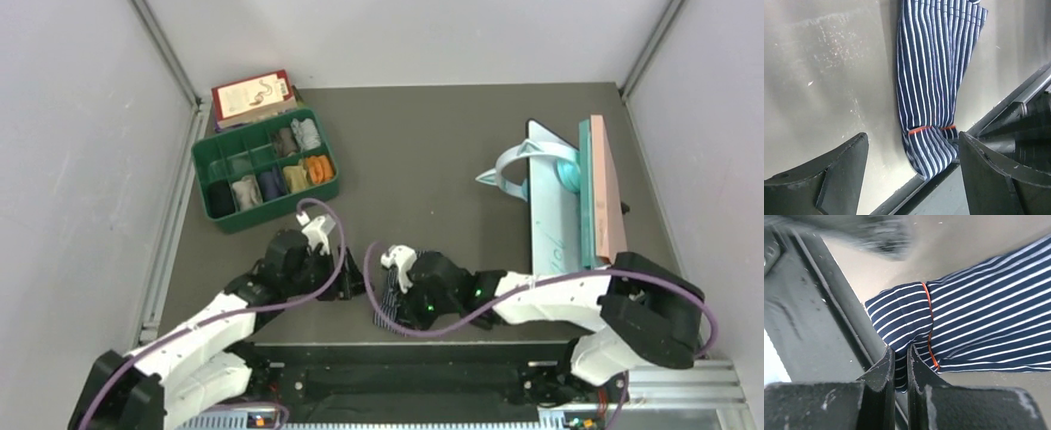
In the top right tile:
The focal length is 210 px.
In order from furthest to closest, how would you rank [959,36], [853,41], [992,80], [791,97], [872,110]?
[992,80], [959,36], [872,110], [853,41], [791,97]

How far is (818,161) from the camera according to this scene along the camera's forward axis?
0.09 meters

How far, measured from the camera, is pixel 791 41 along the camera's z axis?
0.475 feet

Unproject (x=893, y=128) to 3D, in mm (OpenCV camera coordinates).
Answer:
(-14, 22, 215)

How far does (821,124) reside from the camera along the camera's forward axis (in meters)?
0.17

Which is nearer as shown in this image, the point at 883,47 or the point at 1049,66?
the point at 883,47

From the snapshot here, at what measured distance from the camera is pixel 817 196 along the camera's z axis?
0.07 metres

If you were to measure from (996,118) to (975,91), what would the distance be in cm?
9.9

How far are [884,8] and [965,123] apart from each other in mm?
189

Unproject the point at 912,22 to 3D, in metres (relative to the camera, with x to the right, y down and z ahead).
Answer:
(0.004, -0.077, 0.191)

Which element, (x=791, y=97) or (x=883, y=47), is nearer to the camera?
(x=791, y=97)

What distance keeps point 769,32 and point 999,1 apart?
297mm

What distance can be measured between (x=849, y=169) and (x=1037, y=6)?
45.1 cm

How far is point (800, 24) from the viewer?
14.7 centimetres

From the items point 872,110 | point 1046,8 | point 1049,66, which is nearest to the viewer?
point 872,110

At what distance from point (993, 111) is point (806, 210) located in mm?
335

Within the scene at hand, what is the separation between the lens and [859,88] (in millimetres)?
183

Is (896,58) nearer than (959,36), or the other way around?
(896,58)

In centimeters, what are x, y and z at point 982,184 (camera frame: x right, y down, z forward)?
(3.5, 3.5, 9.4)

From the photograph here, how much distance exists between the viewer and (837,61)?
16.7cm

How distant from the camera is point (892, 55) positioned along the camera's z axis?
19.9 cm

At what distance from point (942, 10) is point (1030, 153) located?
6.09 inches

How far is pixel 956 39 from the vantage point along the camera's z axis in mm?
231
